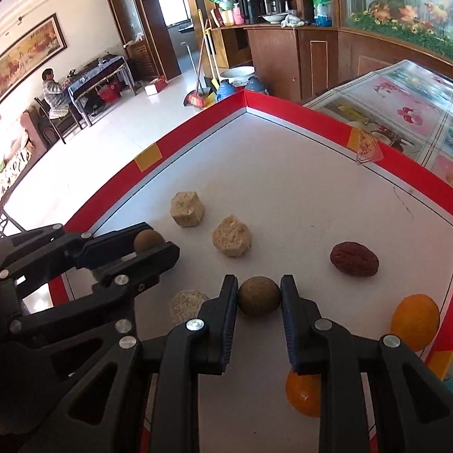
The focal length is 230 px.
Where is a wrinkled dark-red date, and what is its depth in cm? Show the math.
Location: (353, 258)
Edge pixels: (348, 275), (361, 244)
Apparent size = √((361 − 348)² + (275 − 244)²) = 34 px
True size ≈ 1.9 cm
Distance from the camera = focal length × true size / apparent size = 230 × 1.9 / 34 = 12.9 cm
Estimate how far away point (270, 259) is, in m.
0.137
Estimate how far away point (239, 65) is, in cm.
161.1
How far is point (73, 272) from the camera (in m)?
0.145
